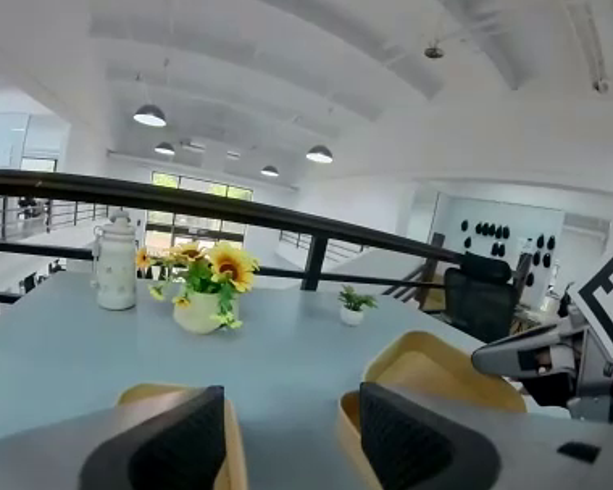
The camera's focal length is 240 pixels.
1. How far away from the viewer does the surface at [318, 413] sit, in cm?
That's 27.6cm.
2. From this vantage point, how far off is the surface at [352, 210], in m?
Roughly 5.443m from the viewpoint.
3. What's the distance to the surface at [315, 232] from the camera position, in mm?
Around 929mm.
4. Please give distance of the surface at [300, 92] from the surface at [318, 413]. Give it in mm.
Straight line: 4994mm.
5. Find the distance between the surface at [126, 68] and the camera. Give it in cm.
Estimated at 322.1cm.
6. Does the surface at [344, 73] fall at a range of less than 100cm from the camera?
no
